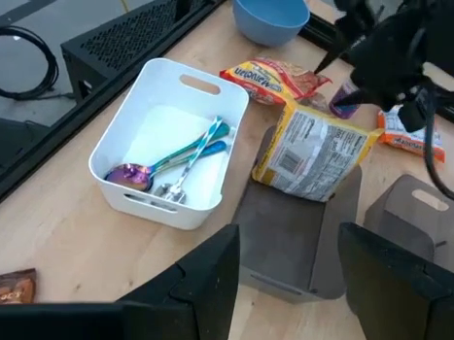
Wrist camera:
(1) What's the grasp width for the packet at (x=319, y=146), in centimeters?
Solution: Something like 11.1 centimeters.
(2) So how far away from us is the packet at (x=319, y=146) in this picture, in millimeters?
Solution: Maybe 379 millimeters.
